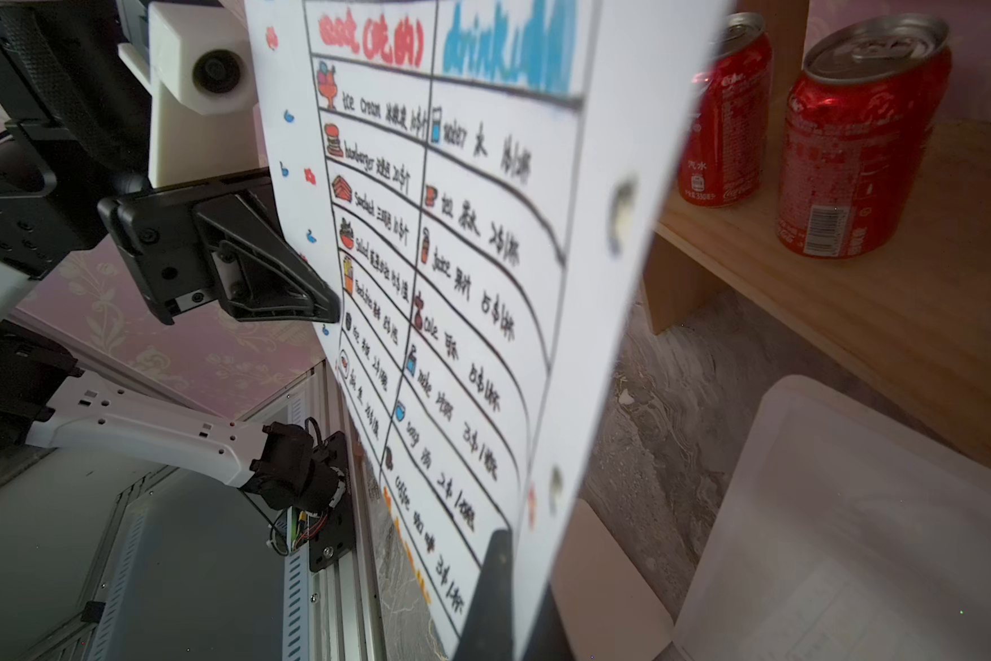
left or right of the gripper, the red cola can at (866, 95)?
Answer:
right
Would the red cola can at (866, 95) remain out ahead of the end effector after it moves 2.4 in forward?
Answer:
yep
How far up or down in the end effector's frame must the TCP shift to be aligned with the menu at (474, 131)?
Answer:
up 3.4 in
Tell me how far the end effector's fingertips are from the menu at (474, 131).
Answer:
3.7 in
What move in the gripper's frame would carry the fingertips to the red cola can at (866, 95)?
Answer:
right 6.7 in, up 4.0 in, forward 5.9 in
